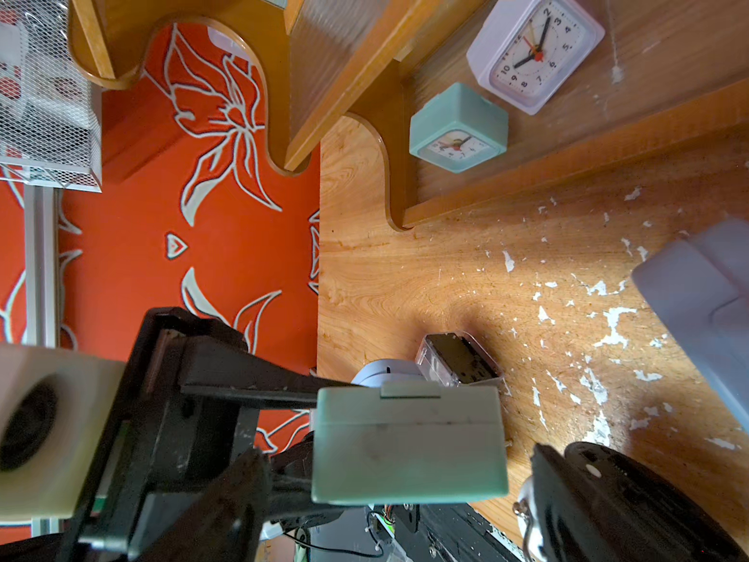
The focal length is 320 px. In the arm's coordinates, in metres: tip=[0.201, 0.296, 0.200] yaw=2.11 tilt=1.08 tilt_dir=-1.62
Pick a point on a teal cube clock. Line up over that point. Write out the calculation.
Teal cube clock: pixel (457, 137)
Going straight down, the gripper lands at: (441, 451)
Offset right in the picture ≈ -0.100 m (measured in the arm's xy plane; from this camera angle, the point appears right of the landing spot)
Offset up in the picture ≈ 0.161 m
Picture right, in the arm's axes = (cos(yaw), sin(yaw)) = (cos(2.11), sin(2.11)) = (-0.513, 0.858)
Picture up, in the arm's axes = (-sin(yaw), cos(yaw)) = (-0.858, -0.513)
Move = offset right * picture right + offset up * picture up = -0.100 * (-0.513, 0.858) + 0.161 * (-0.858, -0.513) = (-0.087, -0.168) m
Target = tip + move = (0.201, 0.296) + (-0.087, -0.168) = (0.114, 0.128) m
Length of the move = sqrt((-0.087)^2 + (-0.168)^2) = 0.189 m
Already lined up (within 0.02 m)? 0.189 >= 0.02, so no
